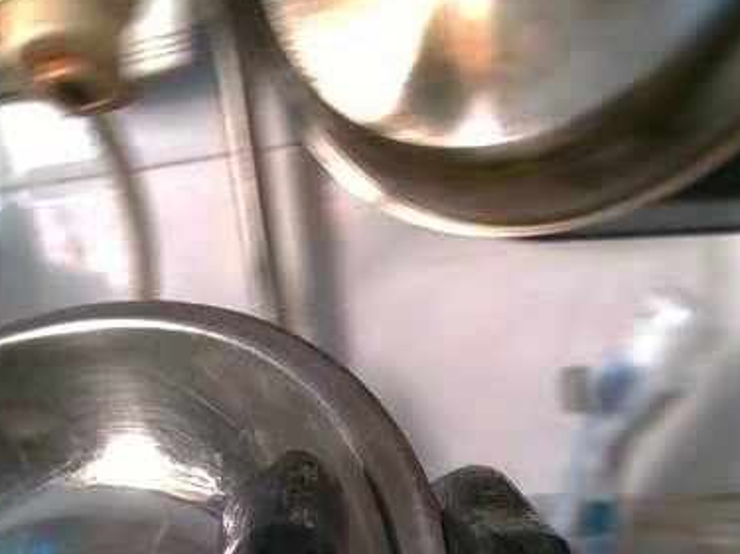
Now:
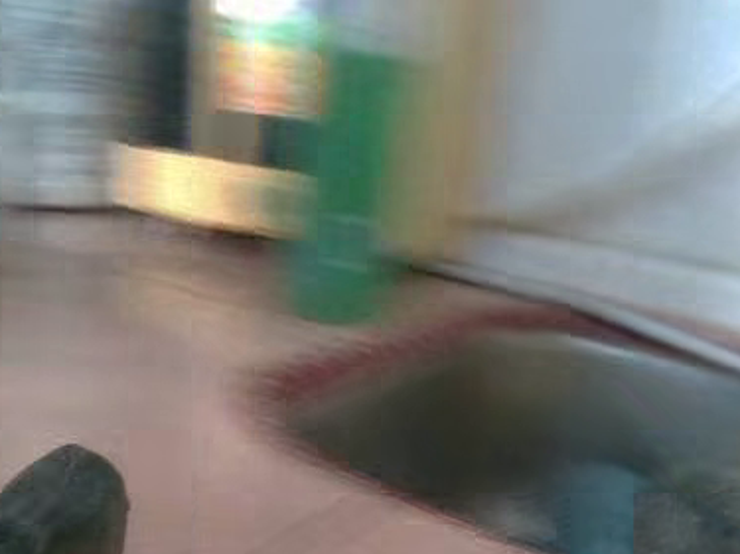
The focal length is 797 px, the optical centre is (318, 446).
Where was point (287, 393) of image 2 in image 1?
out of view
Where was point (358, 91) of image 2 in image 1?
out of view
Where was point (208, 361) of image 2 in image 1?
out of view
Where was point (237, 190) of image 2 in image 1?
out of view
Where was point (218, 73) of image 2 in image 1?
out of view
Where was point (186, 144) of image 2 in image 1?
out of view
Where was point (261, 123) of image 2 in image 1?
out of view
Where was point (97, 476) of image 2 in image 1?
on the gripper
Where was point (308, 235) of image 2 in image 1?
out of view
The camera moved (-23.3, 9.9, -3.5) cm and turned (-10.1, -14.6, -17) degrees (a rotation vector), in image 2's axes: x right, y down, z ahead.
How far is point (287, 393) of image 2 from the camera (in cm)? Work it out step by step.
In image 1: out of view, so can't triangulate
Depth ≈ 35.1 cm
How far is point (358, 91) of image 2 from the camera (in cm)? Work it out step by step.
In image 1: out of view, so can't triangulate
Depth ≈ 38.6 cm
